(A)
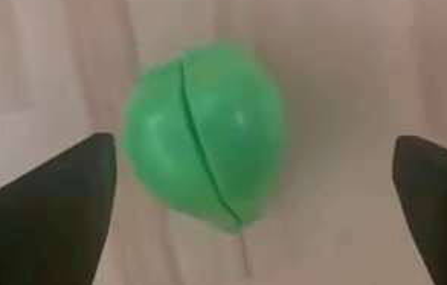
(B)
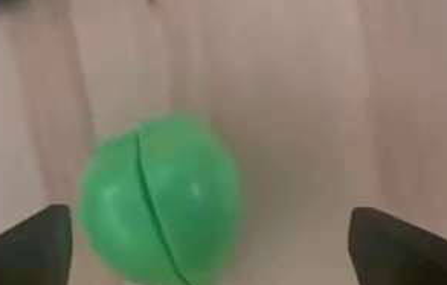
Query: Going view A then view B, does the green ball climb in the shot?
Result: no
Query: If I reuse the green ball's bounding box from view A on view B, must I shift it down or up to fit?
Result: down
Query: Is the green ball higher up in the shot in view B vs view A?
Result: no
